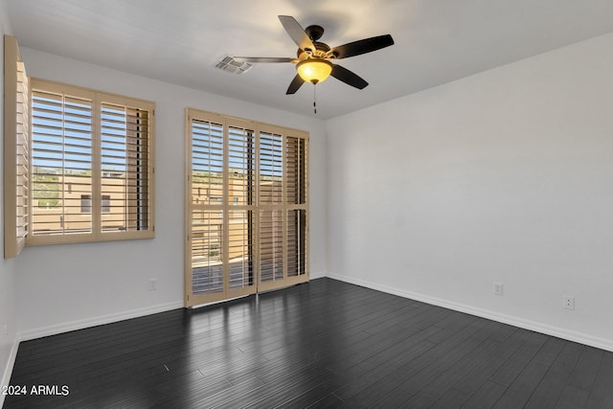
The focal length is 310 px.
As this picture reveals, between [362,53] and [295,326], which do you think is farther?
[295,326]

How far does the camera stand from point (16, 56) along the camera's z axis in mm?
2240

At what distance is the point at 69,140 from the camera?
3.10 m

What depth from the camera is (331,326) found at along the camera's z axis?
3.27 m

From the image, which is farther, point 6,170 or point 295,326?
point 295,326

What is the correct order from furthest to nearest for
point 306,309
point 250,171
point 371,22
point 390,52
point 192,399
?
point 250,171
point 306,309
point 390,52
point 371,22
point 192,399

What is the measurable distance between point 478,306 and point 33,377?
4166 millimetres

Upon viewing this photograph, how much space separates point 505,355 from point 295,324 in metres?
1.92

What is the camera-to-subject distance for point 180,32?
2.67 m

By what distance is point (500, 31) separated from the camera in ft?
8.74

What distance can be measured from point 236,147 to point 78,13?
6.99 feet

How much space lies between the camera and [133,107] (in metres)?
3.51

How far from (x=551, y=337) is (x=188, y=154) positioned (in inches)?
171

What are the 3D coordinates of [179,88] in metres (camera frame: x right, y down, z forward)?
(-1.57, -1.43, 3.86)

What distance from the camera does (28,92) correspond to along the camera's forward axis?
290cm

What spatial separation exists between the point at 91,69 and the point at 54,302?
2.39m

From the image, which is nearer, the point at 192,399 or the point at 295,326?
the point at 192,399

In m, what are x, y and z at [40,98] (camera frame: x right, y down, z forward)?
(-2.54, -1.01, 2.98)

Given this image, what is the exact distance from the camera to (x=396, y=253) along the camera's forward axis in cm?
440

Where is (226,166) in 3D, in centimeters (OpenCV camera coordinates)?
(-107, -51, 417)

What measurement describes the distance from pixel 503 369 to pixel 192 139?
392 centimetres

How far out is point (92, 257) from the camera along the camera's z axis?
3271mm

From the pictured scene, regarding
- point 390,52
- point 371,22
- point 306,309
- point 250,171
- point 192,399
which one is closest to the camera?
point 192,399
